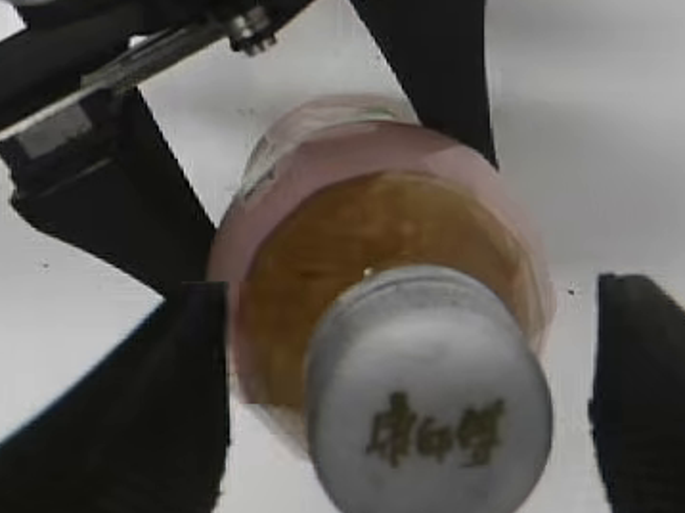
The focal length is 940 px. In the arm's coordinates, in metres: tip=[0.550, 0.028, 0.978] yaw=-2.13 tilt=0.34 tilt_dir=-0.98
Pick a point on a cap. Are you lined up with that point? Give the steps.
Cap: at (427, 404)
Where the gripper would land: (418, 351)
Error right in the picture: about 0.000 m
Error up in the picture: about -0.004 m
Picture right, in the arm's axes = (cos(yaw), sin(yaw)) = (cos(-2.13), sin(-2.13)) = (-0.531, -0.848)
Picture up, in the arm's axes = (-sin(yaw), cos(yaw)) = (0.848, -0.531)
Move = error right * picture right + error up * picture up = 0.000 * (-0.531, -0.848) + (-0.004) * (0.848, -0.531) = (-0.003, 0.002) m
Goal = tip + move = (0.550, 0.028) + (-0.003, 0.002) = (0.547, 0.030) m
Length of the move = sqrt((-0.003)^2 + 0.002^2) = 0.004 m
Lined up (within 0.02 m)? 0.004 < 0.02, so yes
